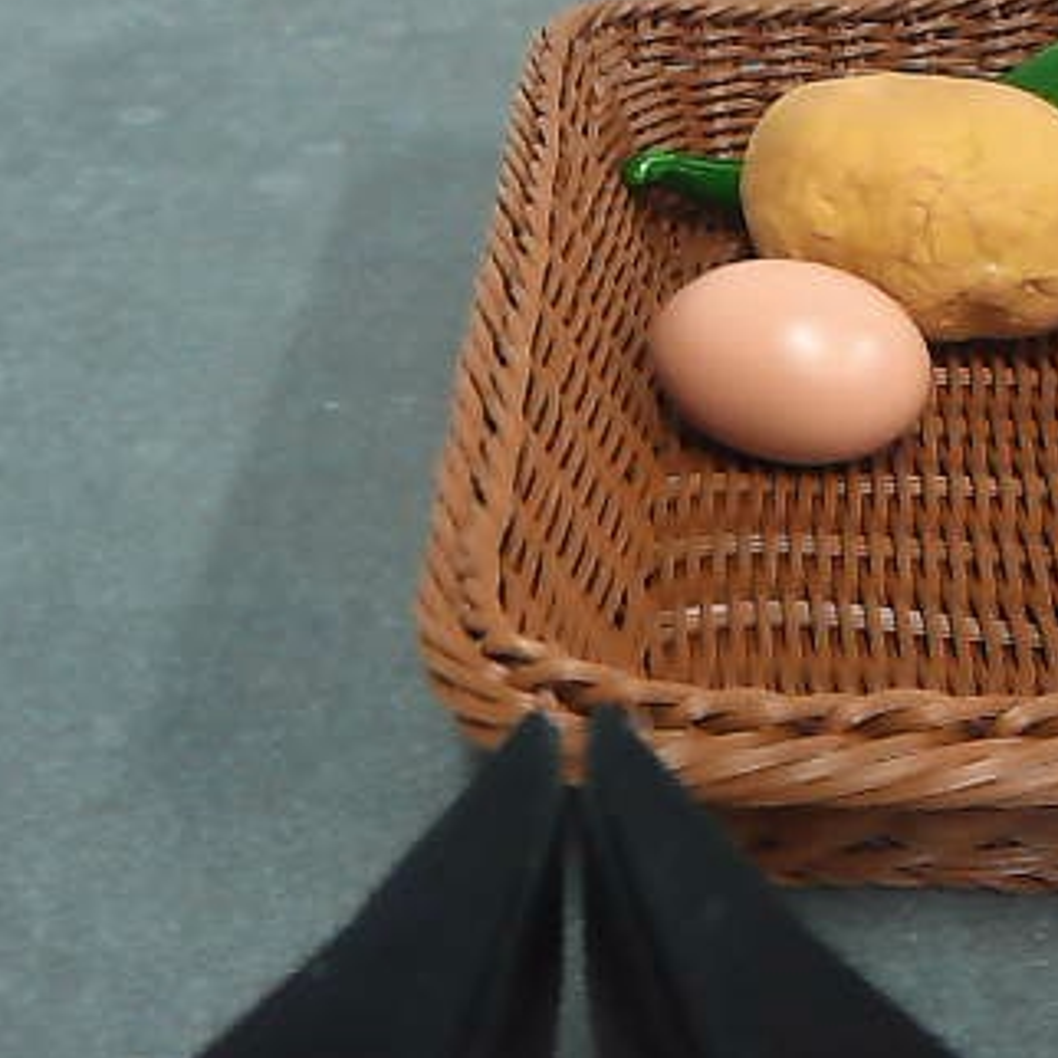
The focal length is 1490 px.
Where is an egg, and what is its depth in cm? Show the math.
Position in the image: (786, 359)
Endpoints: (652, 363), (928, 363)
Size in the image = 928 - 652 = 276 px
True size ≈ 5.8 cm
Depth = focal length × true size / size in the image = 1490 × 5.8 / 276 = 31.3 cm
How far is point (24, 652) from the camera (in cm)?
30.1
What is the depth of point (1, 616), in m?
0.31
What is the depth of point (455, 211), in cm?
45.9
